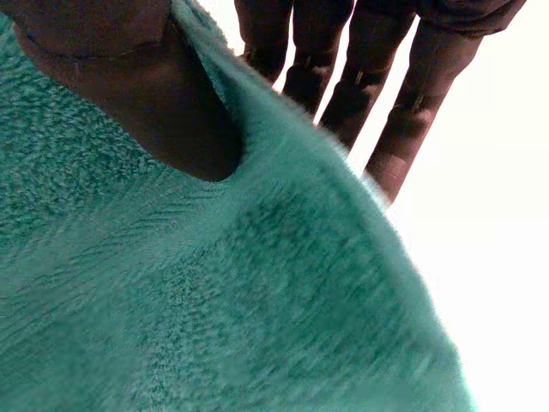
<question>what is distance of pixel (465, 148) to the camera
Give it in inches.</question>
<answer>24.6 inches</answer>
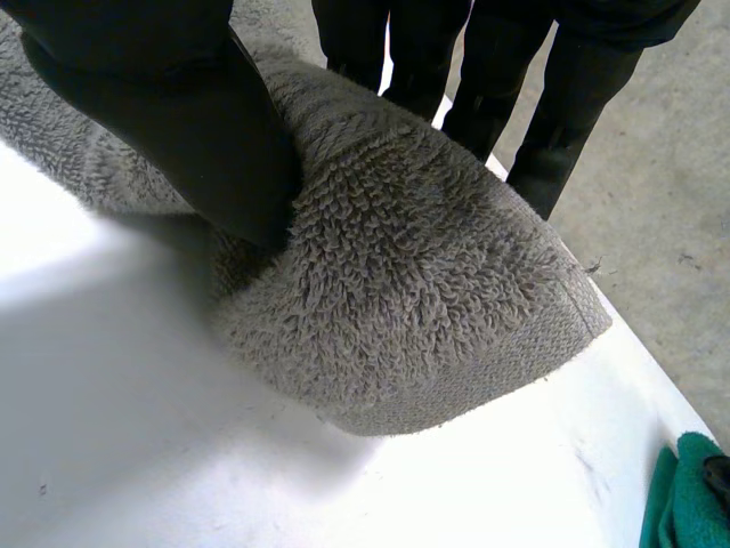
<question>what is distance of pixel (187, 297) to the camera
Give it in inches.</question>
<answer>6.6 inches</answer>
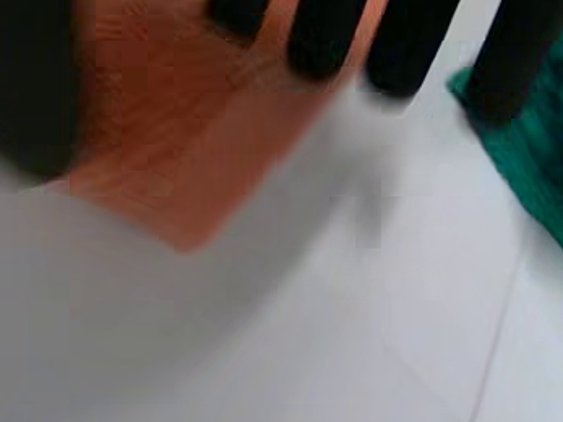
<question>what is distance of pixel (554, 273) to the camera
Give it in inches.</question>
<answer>9.4 inches</answer>
